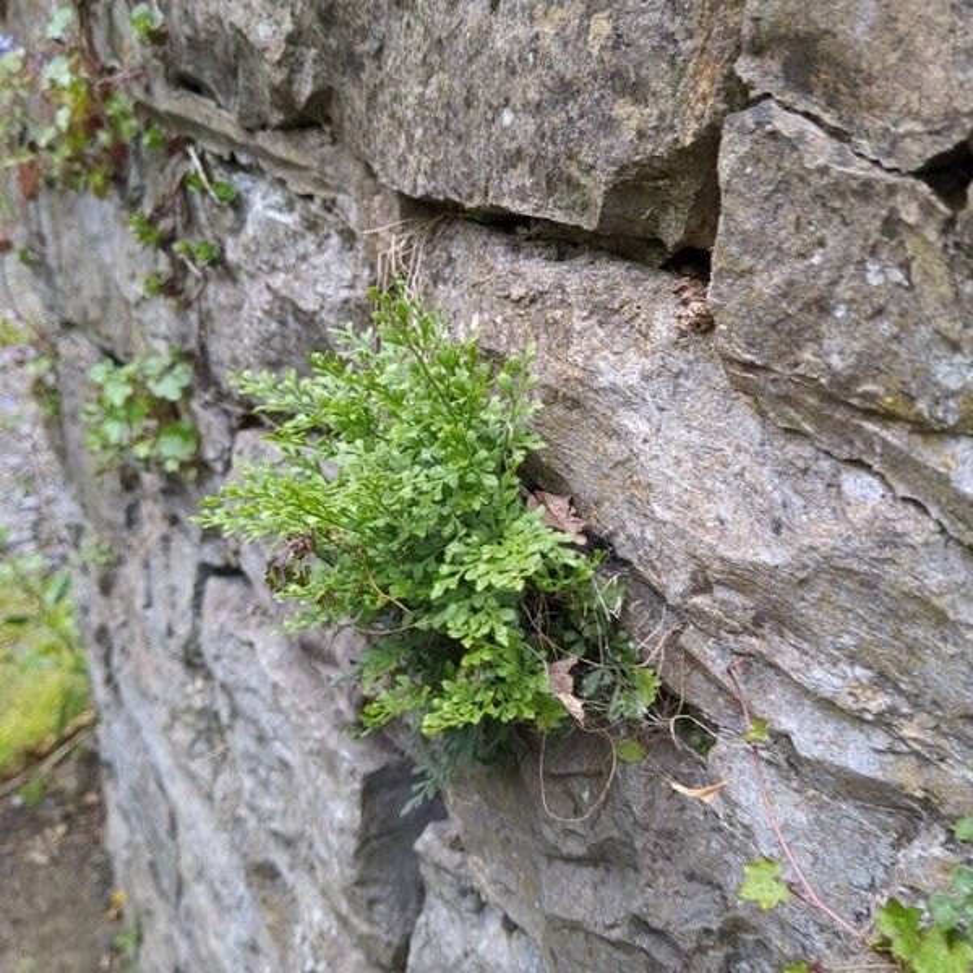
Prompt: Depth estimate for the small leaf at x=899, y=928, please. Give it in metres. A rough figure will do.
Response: 0.42 m.

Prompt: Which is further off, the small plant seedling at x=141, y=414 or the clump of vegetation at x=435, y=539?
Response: The small plant seedling.

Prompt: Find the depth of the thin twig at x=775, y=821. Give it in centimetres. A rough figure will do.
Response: 46 cm.

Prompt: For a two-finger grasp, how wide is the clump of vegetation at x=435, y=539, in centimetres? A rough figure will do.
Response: 10 cm.

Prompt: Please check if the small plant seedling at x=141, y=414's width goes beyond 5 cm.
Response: Yes.

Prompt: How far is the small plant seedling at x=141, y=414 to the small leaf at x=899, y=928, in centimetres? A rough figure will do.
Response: 54 cm.

